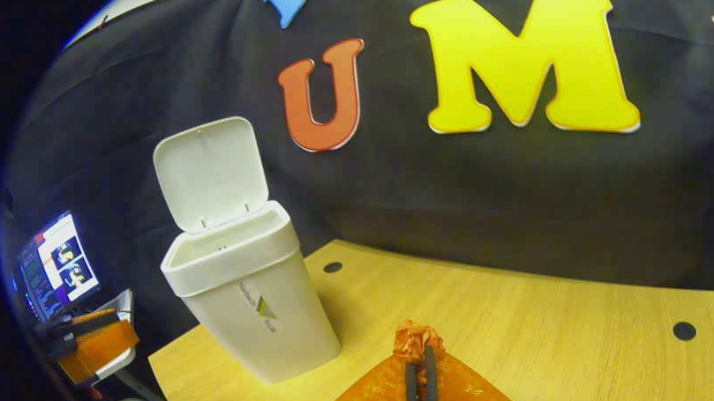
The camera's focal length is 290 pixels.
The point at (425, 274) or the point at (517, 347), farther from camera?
The point at (425, 274).
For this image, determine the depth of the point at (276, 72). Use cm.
72.5cm.
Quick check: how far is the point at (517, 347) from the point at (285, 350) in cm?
37.6cm.
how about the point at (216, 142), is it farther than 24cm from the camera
Yep.
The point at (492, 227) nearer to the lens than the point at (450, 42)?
Nope.
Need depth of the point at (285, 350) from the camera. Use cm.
37.5cm.
